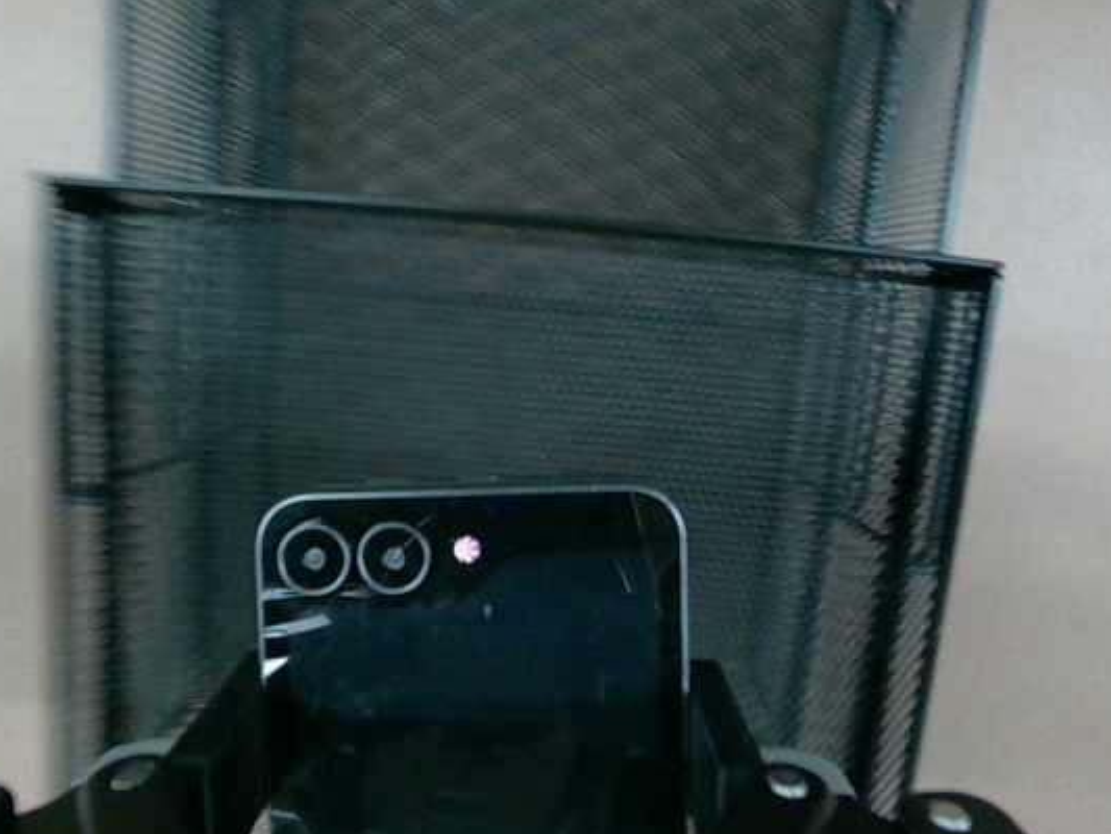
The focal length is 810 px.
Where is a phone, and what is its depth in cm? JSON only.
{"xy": [476, 664], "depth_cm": 13.9}
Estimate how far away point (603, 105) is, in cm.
34.5
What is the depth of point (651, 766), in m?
0.140
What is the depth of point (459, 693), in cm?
14.0
